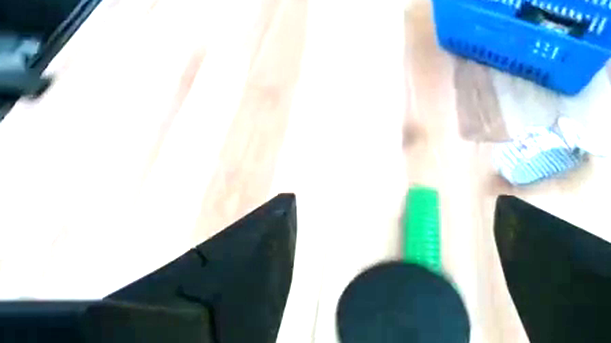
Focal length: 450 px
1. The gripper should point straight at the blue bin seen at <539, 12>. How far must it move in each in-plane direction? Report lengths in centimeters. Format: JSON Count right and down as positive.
{"right_cm": 16.3, "down_cm": -1.9}
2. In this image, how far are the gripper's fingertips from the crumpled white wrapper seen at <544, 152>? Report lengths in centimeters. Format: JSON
{"estimate_cm": 20.5}
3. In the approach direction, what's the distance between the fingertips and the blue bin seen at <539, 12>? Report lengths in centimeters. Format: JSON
{"estimate_cm": 33.7}
